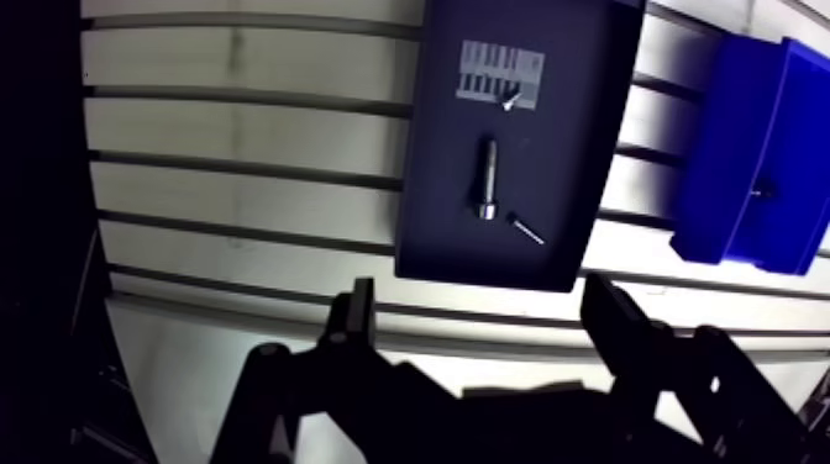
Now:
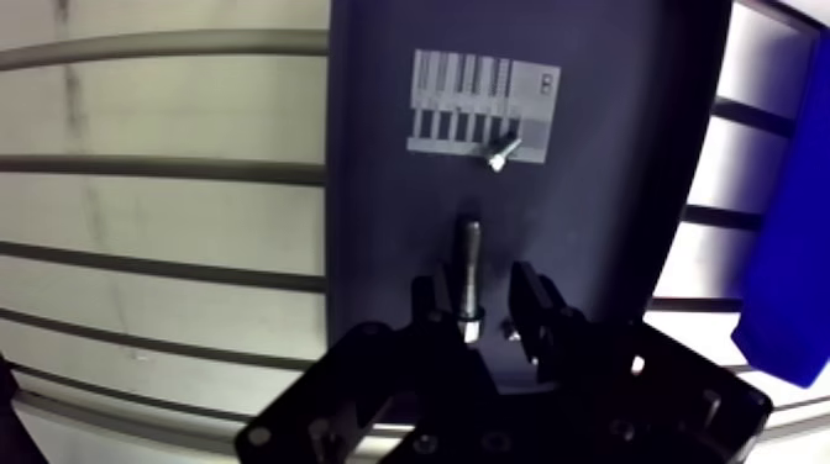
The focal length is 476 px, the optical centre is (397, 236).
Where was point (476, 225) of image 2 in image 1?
[493, 142]
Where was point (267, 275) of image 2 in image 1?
[356, 178]
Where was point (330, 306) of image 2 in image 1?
[406, 185]
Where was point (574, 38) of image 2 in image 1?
[553, 38]
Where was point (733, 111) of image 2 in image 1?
[658, 85]
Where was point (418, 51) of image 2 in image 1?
[465, 40]
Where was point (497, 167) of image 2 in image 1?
[507, 108]
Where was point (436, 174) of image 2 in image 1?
[471, 112]
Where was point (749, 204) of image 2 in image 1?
[673, 147]
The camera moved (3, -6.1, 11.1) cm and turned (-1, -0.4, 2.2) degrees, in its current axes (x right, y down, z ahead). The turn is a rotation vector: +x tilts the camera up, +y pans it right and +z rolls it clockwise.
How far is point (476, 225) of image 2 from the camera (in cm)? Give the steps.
Same point in image 1: (493, 142)
Lens distortion: small
Without the rotation = (493, 142) rotated by (1, 0.4, -2.2) degrees = (493, 129)
Shift in y = 129 - 225 = -96 px
Pixels from centre = 129 - 236 = -107 px
Depth = (focal length × move down - pixels from centre × move ahead) / shift = (476 × (-6.1) - (-107) × 11.1) / (-96) = (-2903.6 - (-1187.7)) / (-96) = -1715.9 / (-96) = 17.9 cm
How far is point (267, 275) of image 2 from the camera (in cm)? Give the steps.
Same point in image 1: (356, 178)
Lens distortion: small
Without the rotation = (356, 178) rotated by (1, 0.4, -2.2) degrees = (357, 171)
Shift in y = 171 - 275 = -104 px
Pixels from centre = 171 - 236 = -65 px
Depth = (focal length × move down - pixels from centre × move ahead) / shift = (476 × (-6.1) - (-65) × 11.1) / (-104) = (-2903.6 - (-721.5)) / (-104) = -2182.1 / (-104) = 21.0 cm
